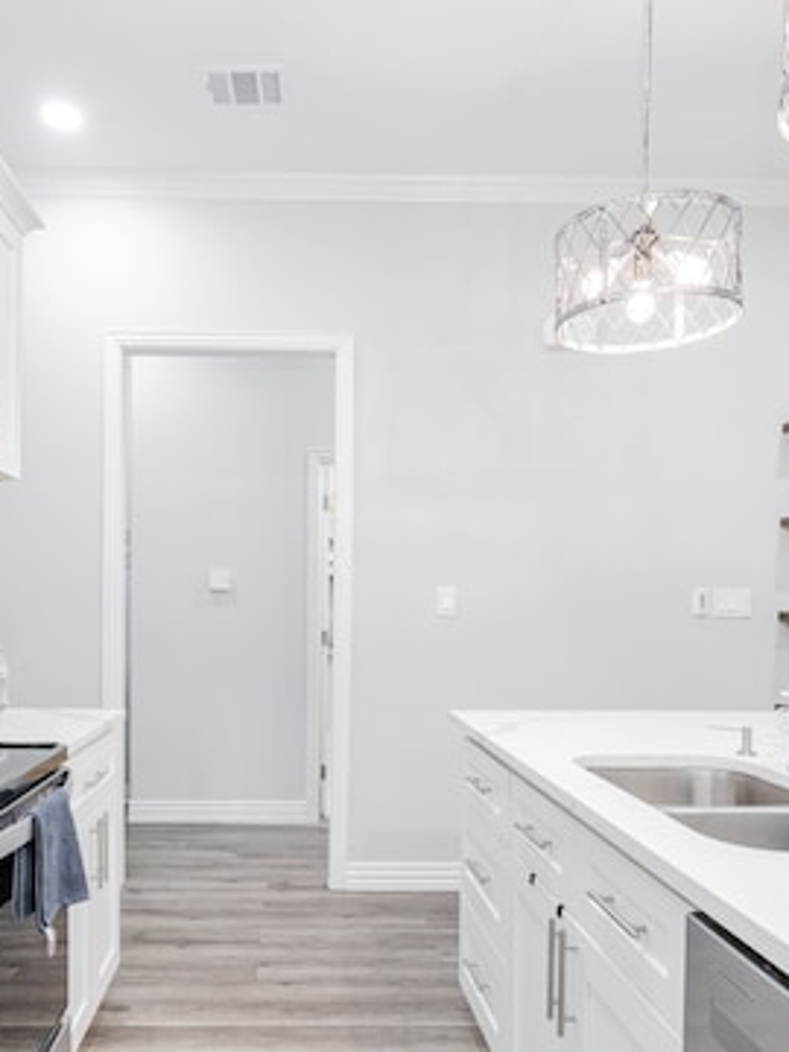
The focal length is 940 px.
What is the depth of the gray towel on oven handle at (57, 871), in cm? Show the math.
Opposite edges: (47, 793), (54, 938)
True span ≈ 27.7 cm
Span in pixels = sqrt((54 - 47)^2 + (938 - 793)^2) = 145 px
Depth = focal length * true span / span in pixels = 940 * 27.7 / 145 = 179.6 cm
